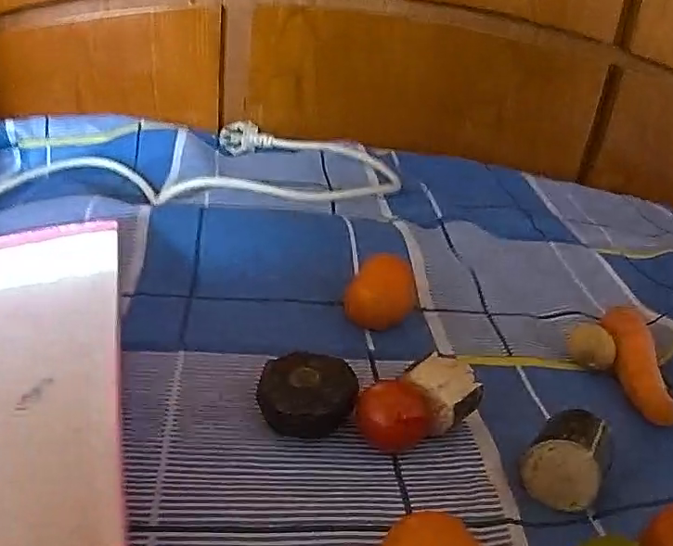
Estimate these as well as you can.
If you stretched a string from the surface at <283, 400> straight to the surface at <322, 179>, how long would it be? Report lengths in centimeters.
27.0
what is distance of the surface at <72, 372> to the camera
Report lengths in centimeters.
23.7
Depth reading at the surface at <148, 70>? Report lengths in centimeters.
49.4
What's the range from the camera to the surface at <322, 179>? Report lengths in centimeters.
45.5
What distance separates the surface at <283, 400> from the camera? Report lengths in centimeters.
21.7
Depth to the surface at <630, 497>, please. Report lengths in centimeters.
20.8
